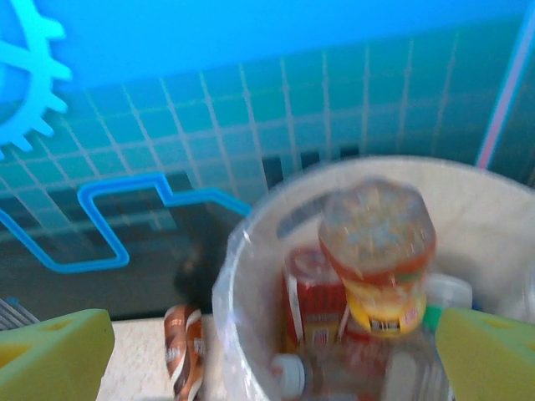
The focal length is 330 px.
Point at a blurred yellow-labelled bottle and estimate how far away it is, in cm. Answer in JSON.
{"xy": [378, 267], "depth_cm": 17.2}
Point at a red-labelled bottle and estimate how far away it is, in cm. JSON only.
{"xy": [313, 313], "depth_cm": 30.7}
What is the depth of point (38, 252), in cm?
46.0
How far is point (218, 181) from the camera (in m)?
0.383
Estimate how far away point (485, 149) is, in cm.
35.2
